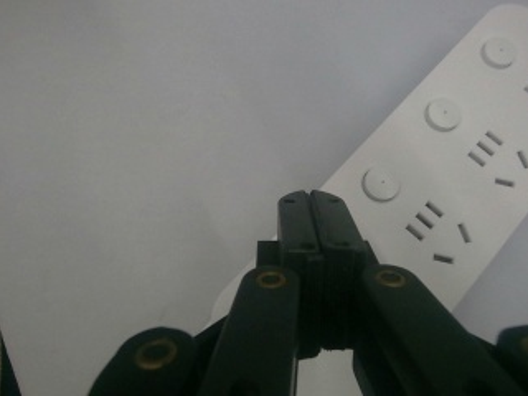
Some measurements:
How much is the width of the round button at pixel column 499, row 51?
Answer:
Around 1.5 cm
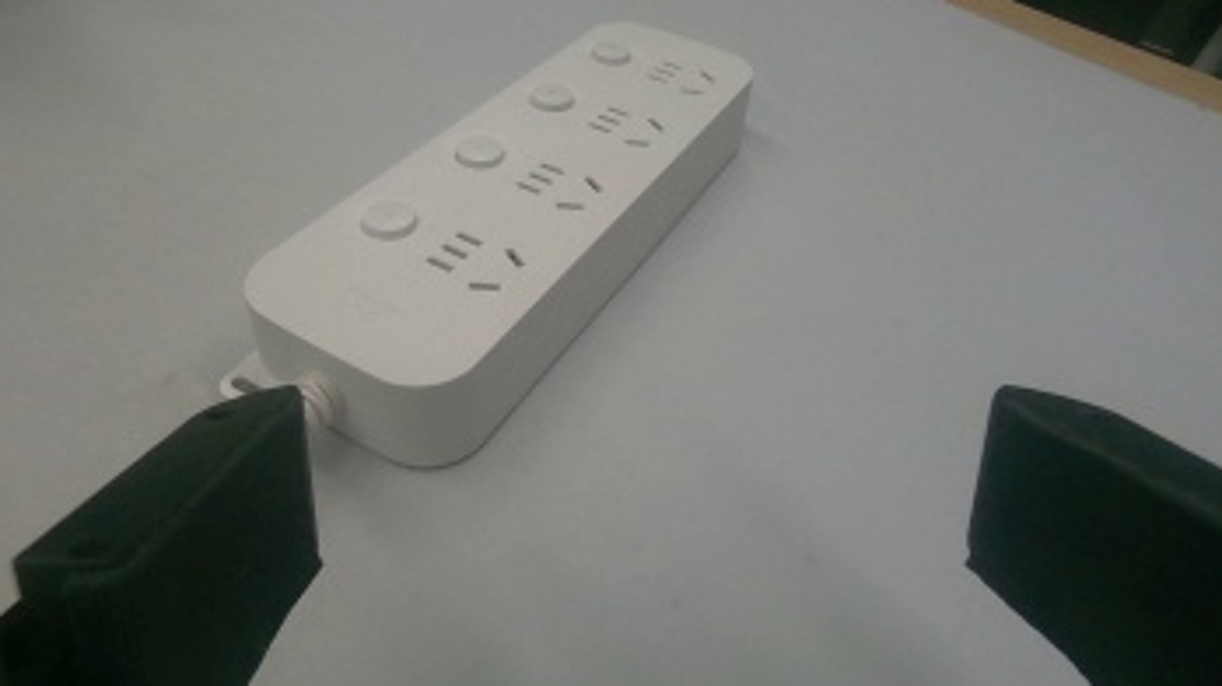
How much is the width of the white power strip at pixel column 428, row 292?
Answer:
Around 7.2 cm
